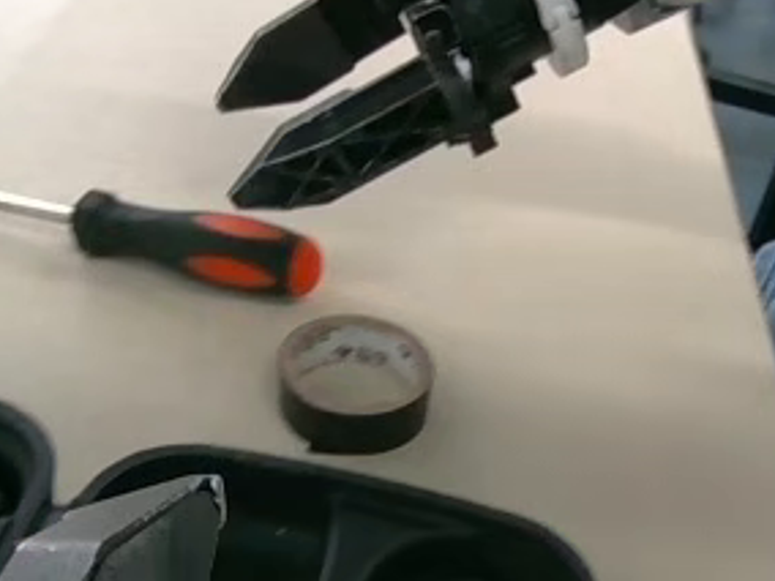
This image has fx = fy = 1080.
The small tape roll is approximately 49 mm in width.
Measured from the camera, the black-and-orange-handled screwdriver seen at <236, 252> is 385 mm away.
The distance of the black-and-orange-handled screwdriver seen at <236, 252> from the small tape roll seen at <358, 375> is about 73 mm.
